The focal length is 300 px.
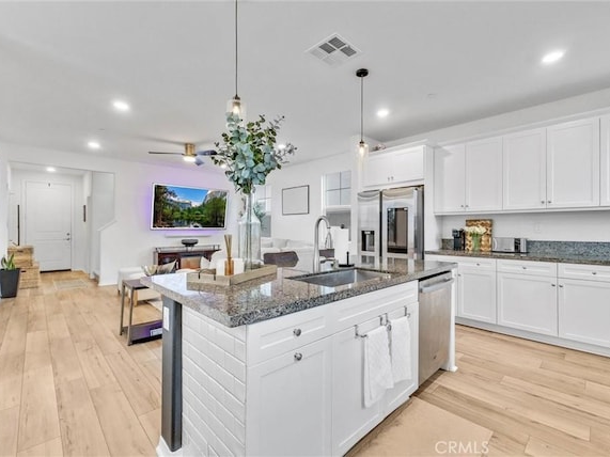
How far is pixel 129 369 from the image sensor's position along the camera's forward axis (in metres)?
2.53

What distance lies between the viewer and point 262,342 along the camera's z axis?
113cm

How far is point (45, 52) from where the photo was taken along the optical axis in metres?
2.48

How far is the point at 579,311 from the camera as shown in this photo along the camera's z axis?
2850 mm

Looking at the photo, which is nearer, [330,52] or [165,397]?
[165,397]

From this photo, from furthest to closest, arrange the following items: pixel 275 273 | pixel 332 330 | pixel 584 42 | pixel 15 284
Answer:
pixel 15 284 > pixel 584 42 > pixel 275 273 > pixel 332 330

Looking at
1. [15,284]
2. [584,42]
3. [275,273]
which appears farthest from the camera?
[15,284]

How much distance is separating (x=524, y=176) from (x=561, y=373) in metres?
2.05

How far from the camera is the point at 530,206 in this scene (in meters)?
3.34

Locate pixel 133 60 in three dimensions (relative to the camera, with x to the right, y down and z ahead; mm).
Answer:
(-1456, -1428, 2578)

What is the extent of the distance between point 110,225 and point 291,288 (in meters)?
6.27

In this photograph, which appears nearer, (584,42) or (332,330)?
(332,330)

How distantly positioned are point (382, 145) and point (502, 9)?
264cm

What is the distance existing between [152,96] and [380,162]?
3019mm

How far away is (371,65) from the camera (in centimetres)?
264

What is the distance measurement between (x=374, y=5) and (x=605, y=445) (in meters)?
2.94

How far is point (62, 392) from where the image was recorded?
220cm

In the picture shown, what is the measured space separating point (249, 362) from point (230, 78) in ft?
8.83

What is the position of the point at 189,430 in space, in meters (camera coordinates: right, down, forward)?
(-0.56, 0.98, 1.46)

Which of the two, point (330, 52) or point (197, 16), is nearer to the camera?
point (197, 16)

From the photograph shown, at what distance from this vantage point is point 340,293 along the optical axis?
143 cm

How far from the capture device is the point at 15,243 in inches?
297

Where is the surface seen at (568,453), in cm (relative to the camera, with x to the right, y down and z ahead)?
(143, 122, 160)
